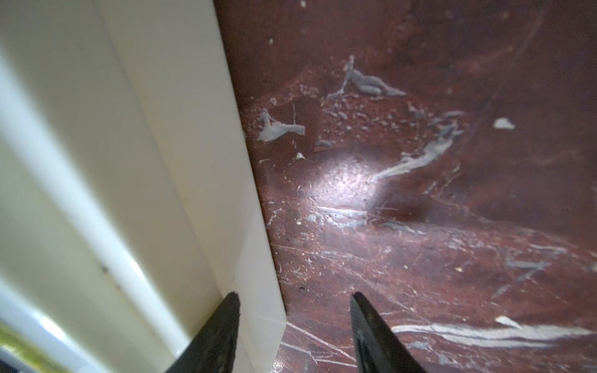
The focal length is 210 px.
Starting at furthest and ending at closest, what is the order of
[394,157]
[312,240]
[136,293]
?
[312,240] > [394,157] > [136,293]

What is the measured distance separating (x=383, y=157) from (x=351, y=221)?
0.124ft

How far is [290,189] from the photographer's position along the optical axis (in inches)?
4.61

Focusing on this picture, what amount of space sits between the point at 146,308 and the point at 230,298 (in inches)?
1.17

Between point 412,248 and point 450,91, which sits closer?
point 450,91

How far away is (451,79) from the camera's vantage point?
0.227 ft

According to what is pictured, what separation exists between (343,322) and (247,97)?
0.164 m

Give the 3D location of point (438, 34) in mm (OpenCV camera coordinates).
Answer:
(45, -44, 65)

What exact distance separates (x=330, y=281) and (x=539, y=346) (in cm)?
10.9

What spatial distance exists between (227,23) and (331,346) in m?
0.231

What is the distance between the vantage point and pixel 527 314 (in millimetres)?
101

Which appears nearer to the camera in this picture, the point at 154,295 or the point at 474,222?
the point at 154,295

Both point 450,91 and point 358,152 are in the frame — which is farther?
point 358,152

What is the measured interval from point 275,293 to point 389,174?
125 millimetres

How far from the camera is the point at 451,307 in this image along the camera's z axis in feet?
0.382

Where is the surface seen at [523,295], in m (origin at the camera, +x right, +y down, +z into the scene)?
(0.107, 0.048, 0.097)

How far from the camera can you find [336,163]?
0.325ft

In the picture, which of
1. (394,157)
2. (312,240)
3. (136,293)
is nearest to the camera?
(136,293)

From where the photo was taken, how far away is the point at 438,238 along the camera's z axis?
0.099 m

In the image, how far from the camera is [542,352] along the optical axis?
0.109 meters

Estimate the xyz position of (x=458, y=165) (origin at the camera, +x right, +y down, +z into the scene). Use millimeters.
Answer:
(64, -7, 81)

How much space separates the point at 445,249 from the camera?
100mm

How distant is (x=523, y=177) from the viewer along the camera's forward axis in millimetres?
75
